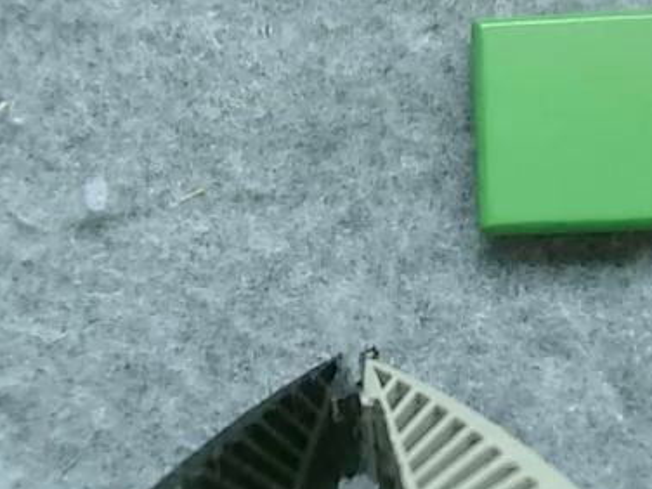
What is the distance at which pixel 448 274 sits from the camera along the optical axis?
13.3cm

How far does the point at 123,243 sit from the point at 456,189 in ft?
0.20

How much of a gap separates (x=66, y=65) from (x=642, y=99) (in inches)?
3.95

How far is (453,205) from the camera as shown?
0.13 metres

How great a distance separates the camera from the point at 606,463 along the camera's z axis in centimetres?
12.6

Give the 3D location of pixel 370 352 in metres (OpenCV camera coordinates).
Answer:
(0.007, 0.018, 0.132)

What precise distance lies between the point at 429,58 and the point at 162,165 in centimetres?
5.1

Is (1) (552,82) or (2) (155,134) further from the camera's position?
(2) (155,134)

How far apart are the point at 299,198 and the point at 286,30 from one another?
0.099 feet

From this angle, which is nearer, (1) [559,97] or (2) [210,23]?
(1) [559,97]

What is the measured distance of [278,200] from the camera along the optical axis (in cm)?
13.9

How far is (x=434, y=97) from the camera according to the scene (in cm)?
13.6

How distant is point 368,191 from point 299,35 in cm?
3.1

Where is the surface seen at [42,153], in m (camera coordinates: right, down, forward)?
(-0.050, -0.016, 0.147)

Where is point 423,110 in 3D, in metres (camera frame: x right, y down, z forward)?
(0.017, -0.023, 0.136)

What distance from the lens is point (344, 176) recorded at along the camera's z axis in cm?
13.7

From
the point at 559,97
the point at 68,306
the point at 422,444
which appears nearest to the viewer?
the point at 422,444

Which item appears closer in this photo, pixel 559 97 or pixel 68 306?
pixel 559 97

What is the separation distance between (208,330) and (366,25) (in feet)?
0.20

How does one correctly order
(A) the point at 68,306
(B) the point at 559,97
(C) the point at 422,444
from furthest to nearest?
(A) the point at 68,306 → (B) the point at 559,97 → (C) the point at 422,444

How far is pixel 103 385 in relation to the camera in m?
0.14

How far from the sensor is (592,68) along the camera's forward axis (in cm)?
12.2

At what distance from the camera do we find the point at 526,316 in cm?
13.0
